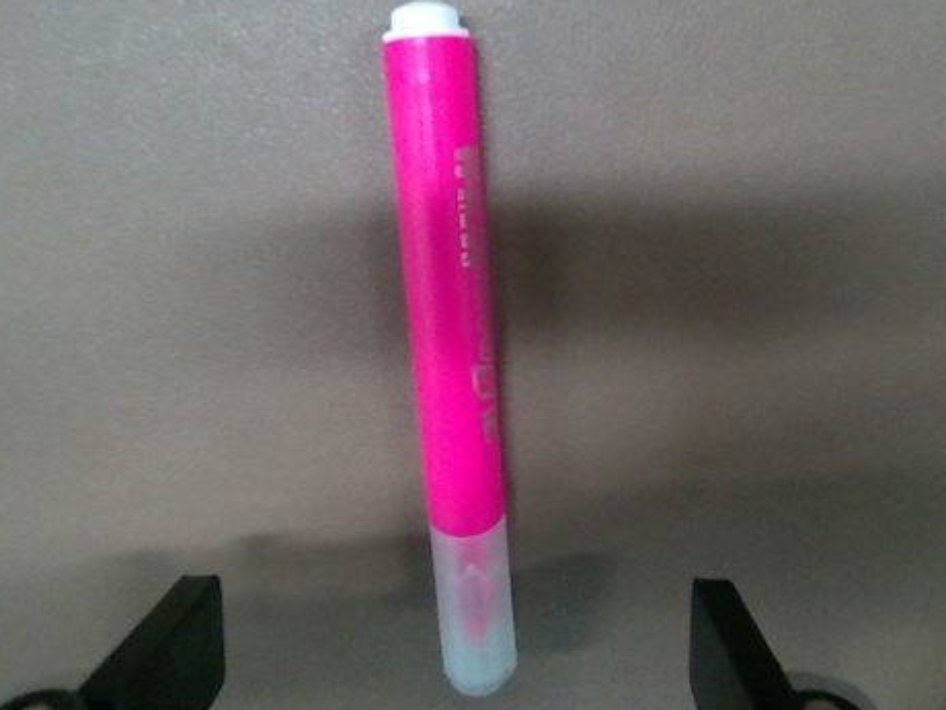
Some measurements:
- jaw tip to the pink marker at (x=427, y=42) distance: 4.3 in
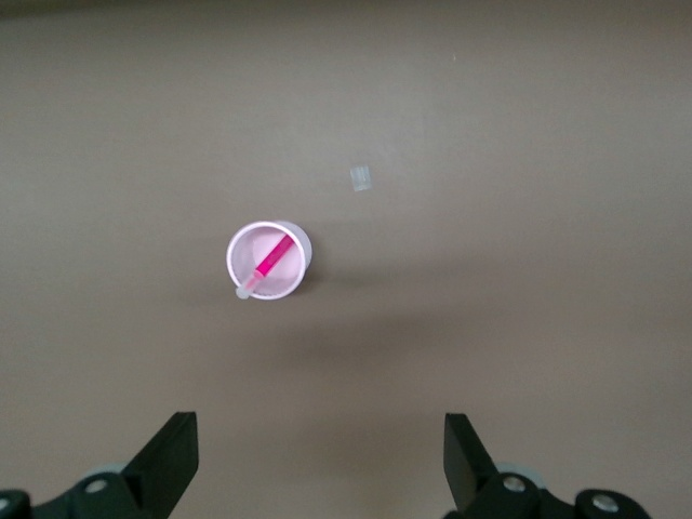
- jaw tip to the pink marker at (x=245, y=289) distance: 13.5 in
